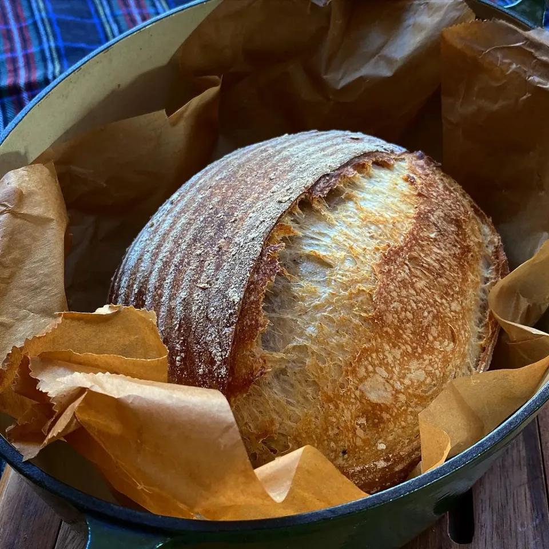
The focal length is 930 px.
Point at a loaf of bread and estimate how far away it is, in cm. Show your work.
Location: (321, 294)
Endpoints: (141, 234), (490, 351)
Span in pixels = sqrt((490 - 141)^2 + (351 - 234)^2) = 368 px
True span ≈ 19.5 cm
Depth = focal length * true span / span in pixels = 930 * 19.5 / 368 = 49.3 cm
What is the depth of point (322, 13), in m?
0.610
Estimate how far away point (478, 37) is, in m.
0.561
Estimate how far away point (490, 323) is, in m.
0.520
